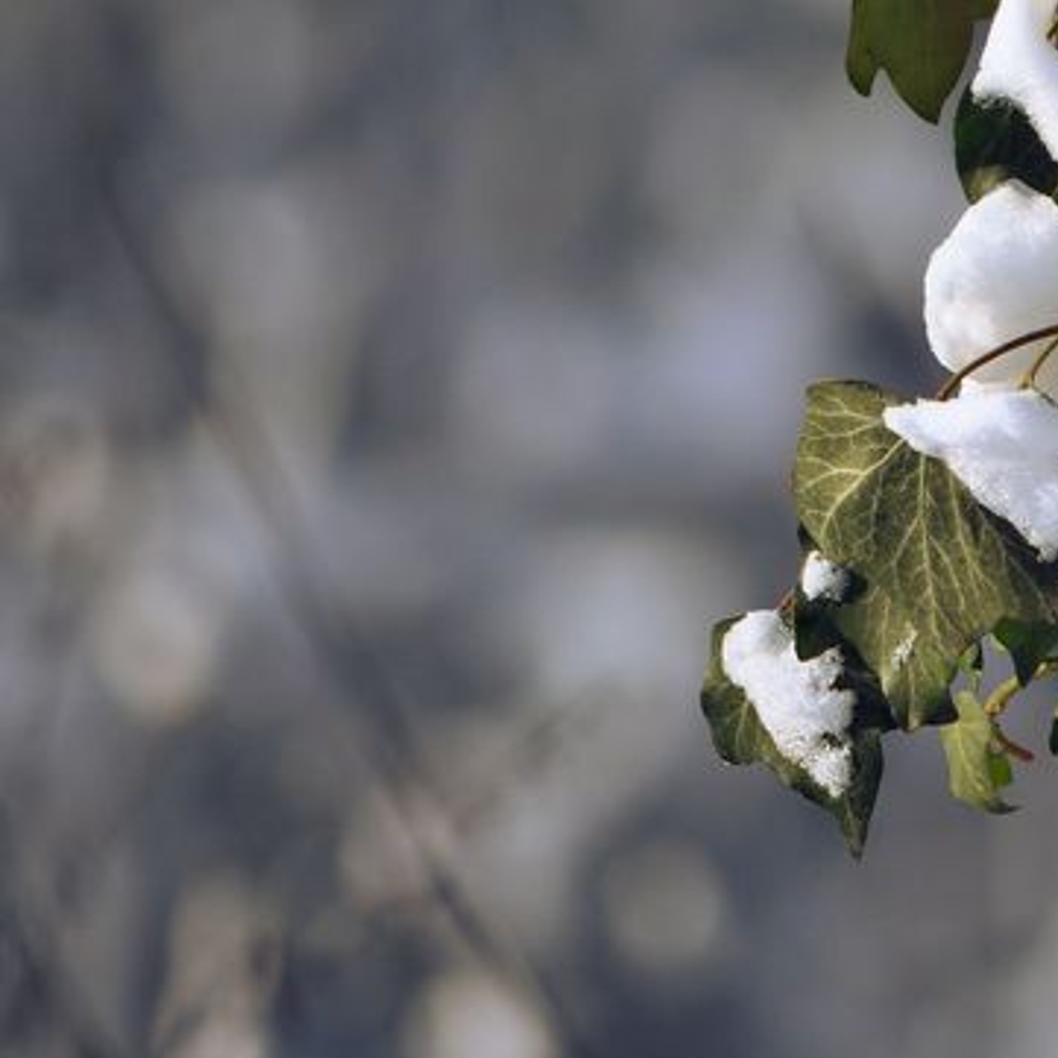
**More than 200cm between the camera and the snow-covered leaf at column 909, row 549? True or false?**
false

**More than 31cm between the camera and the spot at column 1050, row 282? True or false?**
true

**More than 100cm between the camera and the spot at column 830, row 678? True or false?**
false

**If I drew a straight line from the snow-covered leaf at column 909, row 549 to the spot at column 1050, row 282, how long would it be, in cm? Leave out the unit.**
6.0

